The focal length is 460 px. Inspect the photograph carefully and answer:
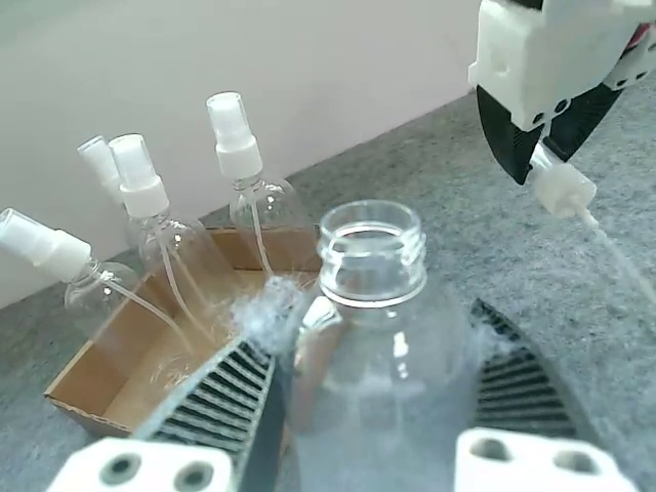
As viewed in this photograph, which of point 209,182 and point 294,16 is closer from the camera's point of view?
point 294,16

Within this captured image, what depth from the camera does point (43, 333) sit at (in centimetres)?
40.8

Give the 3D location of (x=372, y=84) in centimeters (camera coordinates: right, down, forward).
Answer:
(4.3, -15.2, 43.9)

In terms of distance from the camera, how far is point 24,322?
1.432ft

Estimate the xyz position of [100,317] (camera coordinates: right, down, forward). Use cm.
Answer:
(-12.2, 3.9, 25.0)

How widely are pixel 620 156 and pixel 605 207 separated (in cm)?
5.4

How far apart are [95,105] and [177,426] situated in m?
0.39

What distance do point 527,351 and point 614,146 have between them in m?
0.29

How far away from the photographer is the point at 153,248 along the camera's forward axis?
26.6 centimetres

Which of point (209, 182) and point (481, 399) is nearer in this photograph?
point (481, 399)

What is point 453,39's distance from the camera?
433mm

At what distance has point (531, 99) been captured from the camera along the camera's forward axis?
164 mm

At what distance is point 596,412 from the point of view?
19.8cm

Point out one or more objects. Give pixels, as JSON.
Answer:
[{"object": "clear plastic bottle", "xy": [371, 309]}]

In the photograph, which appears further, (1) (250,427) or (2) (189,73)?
(2) (189,73)

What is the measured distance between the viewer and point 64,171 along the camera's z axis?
41.8 cm

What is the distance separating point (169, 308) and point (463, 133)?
0.28 meters

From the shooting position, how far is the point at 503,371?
3.70 inches
